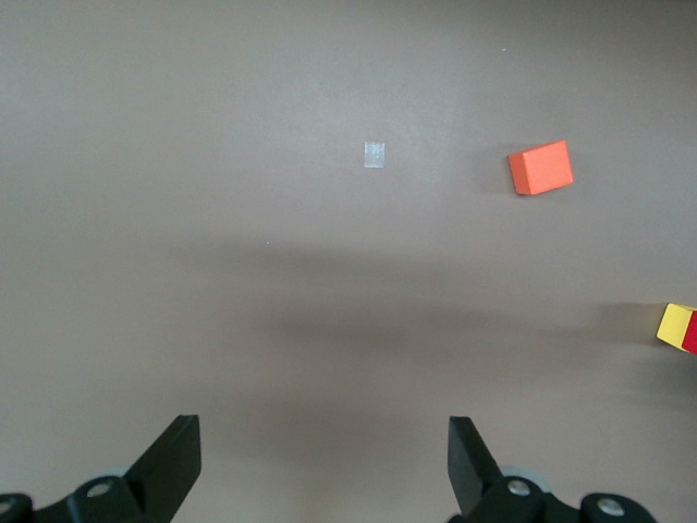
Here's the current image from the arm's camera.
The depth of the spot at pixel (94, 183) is 52.4 cm.
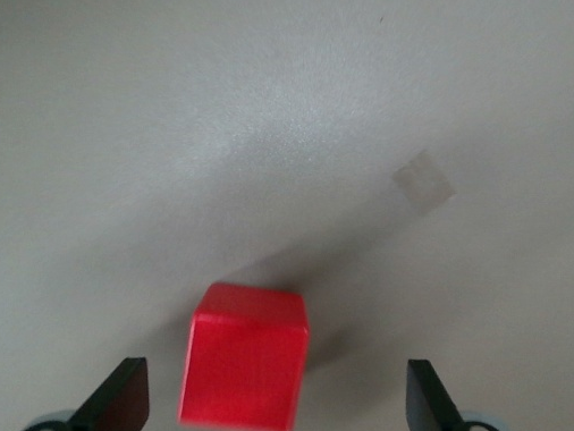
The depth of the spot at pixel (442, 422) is 11.4 cm.
